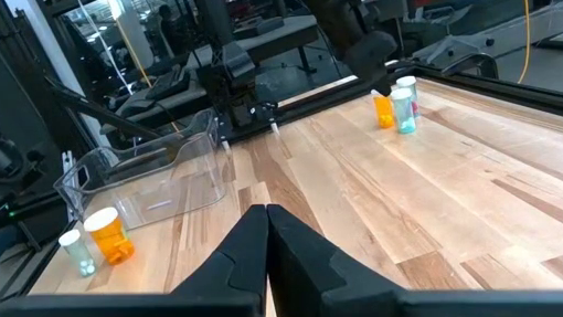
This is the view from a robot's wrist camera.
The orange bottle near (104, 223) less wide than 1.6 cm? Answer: Nope
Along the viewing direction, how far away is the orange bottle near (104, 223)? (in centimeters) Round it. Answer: About 45 cm
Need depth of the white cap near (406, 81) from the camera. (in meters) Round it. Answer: About 0.56 m
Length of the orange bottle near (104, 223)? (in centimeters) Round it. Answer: About 8 cm
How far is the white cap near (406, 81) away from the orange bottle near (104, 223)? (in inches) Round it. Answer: About 19 in
